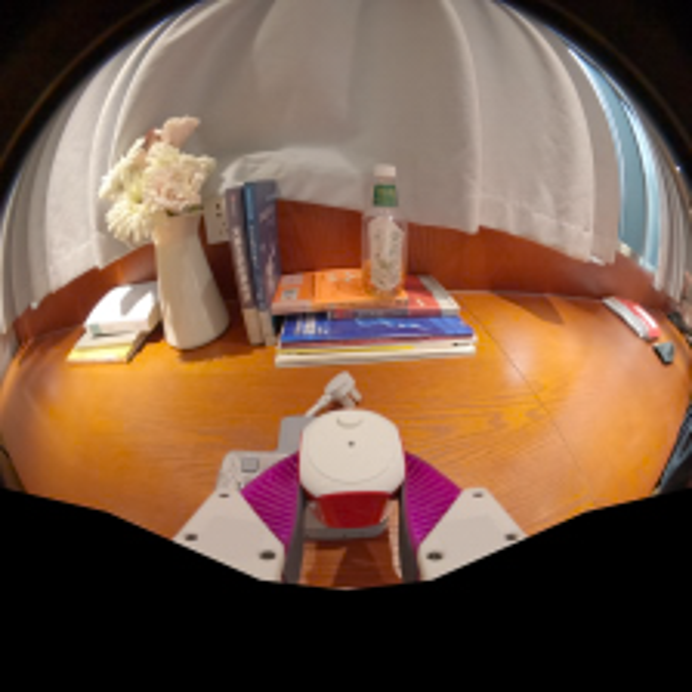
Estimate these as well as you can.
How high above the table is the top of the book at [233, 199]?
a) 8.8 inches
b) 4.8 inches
a)
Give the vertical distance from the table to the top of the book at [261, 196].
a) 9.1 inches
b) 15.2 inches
a)
